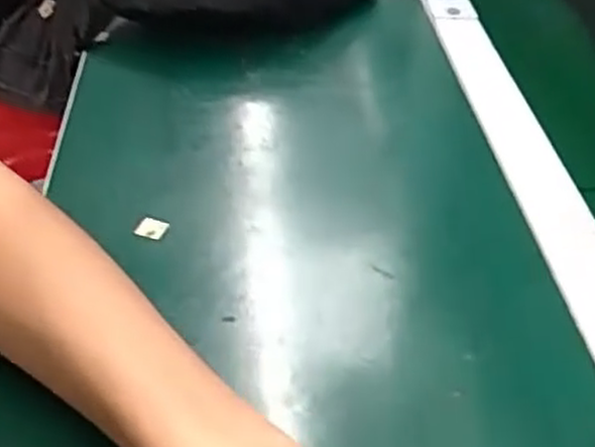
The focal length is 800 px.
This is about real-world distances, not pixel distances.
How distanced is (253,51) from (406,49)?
140 millimetres

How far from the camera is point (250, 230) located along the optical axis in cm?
47.4

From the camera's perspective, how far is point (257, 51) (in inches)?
25.20

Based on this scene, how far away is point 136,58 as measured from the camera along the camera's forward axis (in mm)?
655

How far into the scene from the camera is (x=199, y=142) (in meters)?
0.540

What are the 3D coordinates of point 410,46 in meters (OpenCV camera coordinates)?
(0.099, -0.155, 0.696)

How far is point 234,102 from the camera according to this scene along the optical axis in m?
0.598

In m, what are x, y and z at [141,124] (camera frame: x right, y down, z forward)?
(-0.110, -0.070, 0.564)

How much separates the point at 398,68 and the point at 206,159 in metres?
0.217

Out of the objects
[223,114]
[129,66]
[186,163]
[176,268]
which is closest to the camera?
[176,268]

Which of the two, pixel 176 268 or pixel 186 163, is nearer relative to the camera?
pixel 176 268

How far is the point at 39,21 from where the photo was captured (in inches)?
42.23

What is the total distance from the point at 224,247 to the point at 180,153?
0.312 feet

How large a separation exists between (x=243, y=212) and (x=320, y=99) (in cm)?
16.9

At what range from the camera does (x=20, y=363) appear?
1.209ft

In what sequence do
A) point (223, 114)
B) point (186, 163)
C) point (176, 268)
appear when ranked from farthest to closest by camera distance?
point (223, 114), point (186, 163), point (176, 268)

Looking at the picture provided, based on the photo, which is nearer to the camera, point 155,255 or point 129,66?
point 155,255

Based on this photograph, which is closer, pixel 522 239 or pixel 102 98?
pixel 522 239

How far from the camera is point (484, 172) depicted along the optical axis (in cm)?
52.8

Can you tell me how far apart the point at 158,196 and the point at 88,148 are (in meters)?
0.086

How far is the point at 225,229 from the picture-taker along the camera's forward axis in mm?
474

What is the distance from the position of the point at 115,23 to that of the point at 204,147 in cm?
19.2

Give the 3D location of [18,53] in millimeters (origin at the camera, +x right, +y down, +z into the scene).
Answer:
(-382, -232, 1093)
